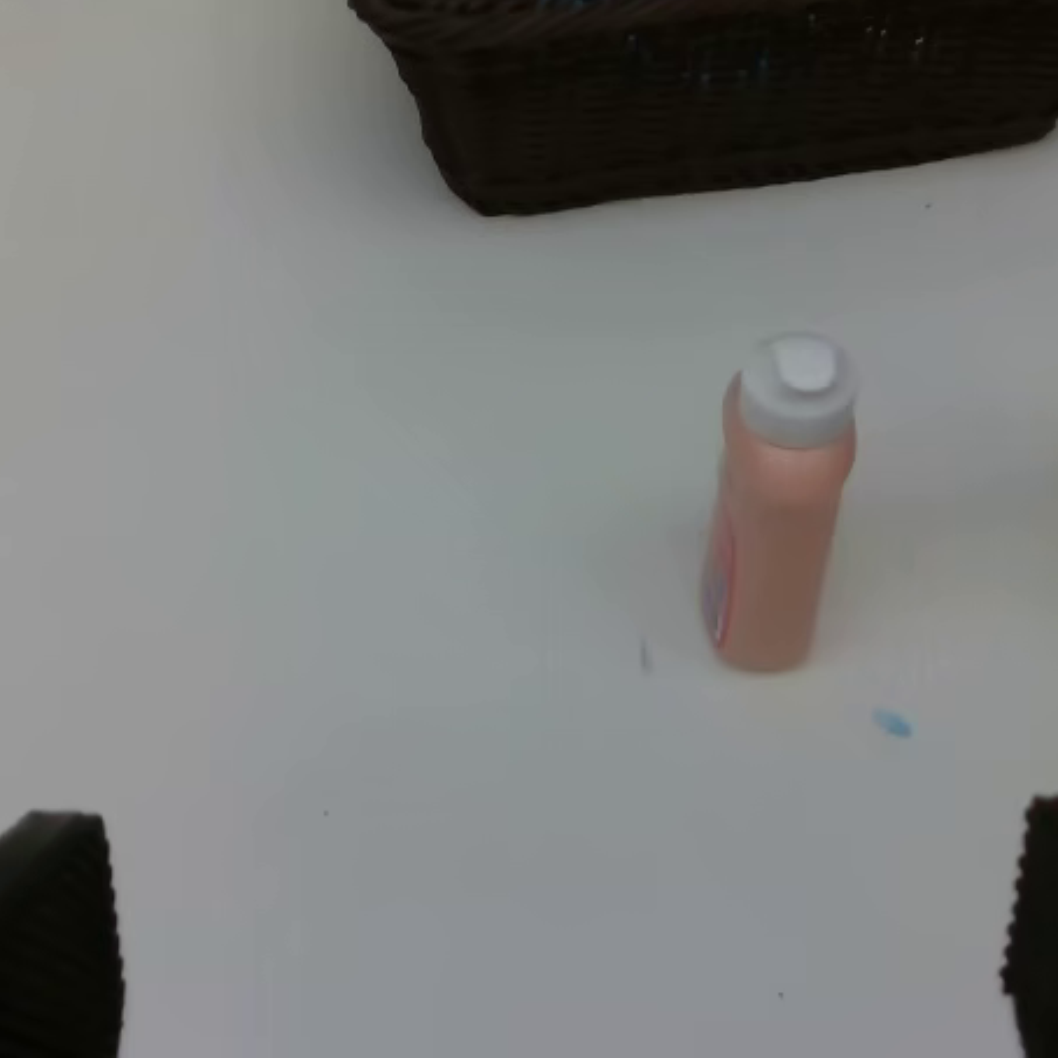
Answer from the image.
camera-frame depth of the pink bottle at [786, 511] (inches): 14.1
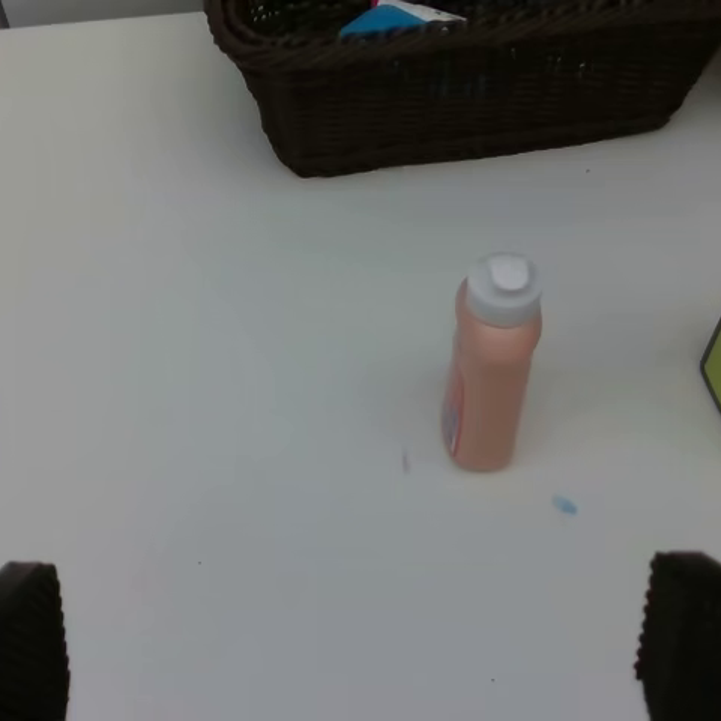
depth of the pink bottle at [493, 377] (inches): 14.2
